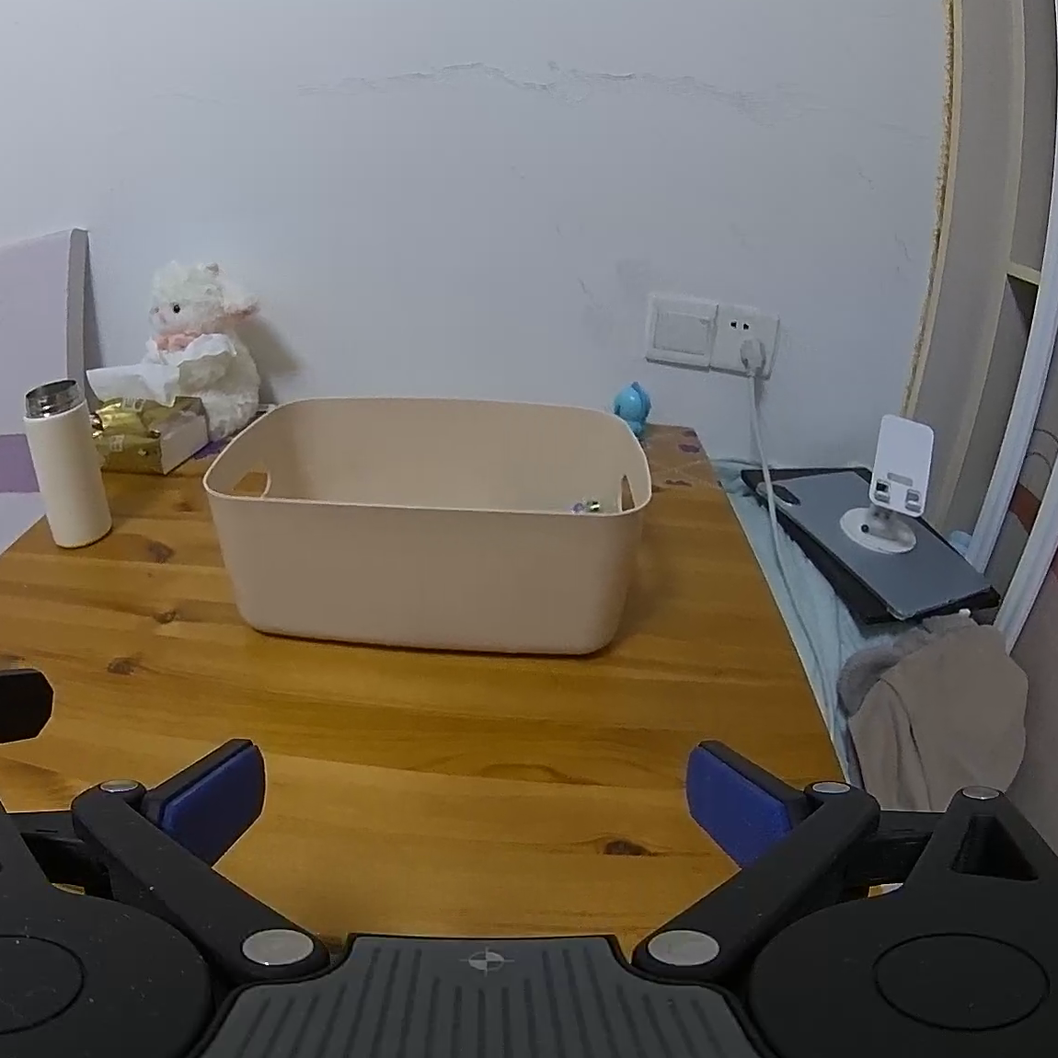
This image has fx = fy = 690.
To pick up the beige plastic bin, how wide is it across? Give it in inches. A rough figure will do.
10
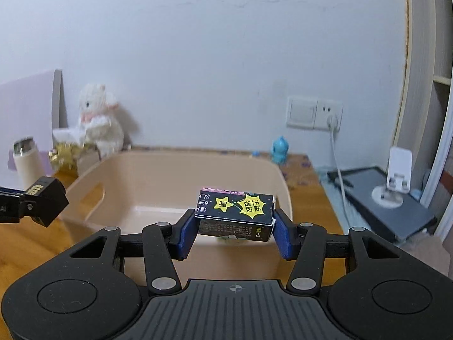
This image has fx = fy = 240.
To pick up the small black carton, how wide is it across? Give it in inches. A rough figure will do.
1
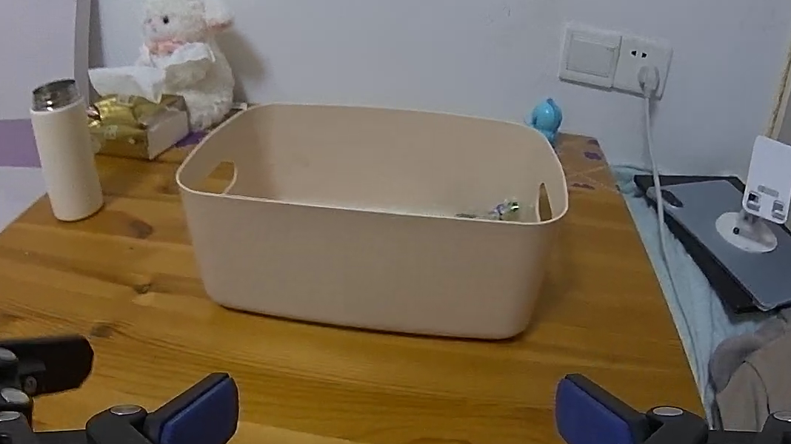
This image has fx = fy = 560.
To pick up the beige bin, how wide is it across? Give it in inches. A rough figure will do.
10
